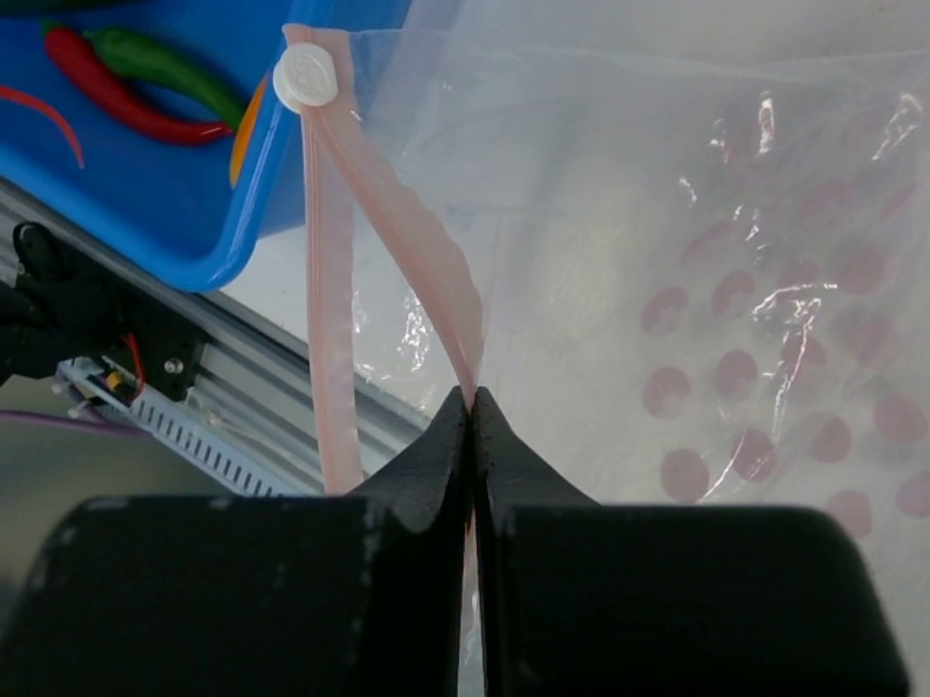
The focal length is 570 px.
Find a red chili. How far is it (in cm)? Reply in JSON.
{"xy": [69, 51], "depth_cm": 38.2}
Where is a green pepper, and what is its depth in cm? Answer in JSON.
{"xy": [137, 57], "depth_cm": 37.1}
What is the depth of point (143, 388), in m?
0.470
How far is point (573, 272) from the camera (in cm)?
35.2
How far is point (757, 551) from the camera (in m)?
0.032
